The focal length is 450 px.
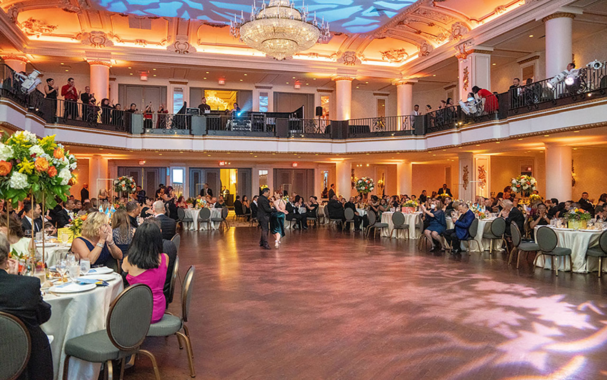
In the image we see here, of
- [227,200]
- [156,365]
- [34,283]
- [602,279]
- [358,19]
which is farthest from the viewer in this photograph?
[227,200]

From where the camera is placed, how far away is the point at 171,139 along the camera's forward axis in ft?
54.1

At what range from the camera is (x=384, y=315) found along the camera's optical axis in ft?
17.1

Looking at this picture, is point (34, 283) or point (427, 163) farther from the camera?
point (427, 163)

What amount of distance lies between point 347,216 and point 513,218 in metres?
6.00

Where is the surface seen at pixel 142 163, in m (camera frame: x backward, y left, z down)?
(-20.91, 7.54, -1.23)

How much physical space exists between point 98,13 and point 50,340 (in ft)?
51.5

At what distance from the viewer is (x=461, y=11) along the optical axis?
15.2 meters

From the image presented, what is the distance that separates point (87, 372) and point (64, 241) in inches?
123

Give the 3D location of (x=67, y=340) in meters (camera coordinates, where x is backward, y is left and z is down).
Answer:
(-3.11, 1.64, 1.05)

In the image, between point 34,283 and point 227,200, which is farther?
point 227,200

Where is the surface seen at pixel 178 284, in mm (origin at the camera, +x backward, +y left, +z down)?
(-6746, 1895, 1422)

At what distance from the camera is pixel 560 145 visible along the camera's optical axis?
1321cm

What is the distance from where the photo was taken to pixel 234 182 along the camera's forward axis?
74.6ft

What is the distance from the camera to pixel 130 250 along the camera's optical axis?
3.61 metres

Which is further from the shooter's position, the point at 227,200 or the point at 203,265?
the point at 227,200

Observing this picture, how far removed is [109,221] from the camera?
4.54 m

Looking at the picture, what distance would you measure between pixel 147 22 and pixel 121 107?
4.76m

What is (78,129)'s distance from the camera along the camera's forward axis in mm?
14234

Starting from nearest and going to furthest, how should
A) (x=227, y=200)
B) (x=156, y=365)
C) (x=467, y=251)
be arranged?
(x=156, y=365), (x=467, y=251), (x=227, y=200)

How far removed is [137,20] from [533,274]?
15.5 meters

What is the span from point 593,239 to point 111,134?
14.2 m

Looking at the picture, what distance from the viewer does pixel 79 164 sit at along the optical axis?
20266 millimetres
